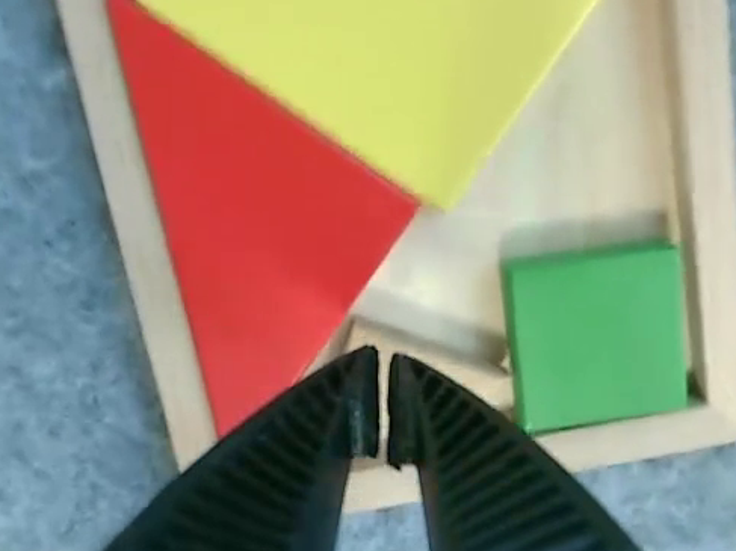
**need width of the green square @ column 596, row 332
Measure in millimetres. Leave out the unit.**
36

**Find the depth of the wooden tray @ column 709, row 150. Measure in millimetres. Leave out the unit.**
134

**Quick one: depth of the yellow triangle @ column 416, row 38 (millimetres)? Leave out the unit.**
125

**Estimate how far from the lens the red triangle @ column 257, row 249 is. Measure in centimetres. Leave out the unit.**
13.1

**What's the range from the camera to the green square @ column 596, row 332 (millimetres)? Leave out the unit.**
138

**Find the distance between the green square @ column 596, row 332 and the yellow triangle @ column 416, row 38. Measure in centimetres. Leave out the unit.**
6.8

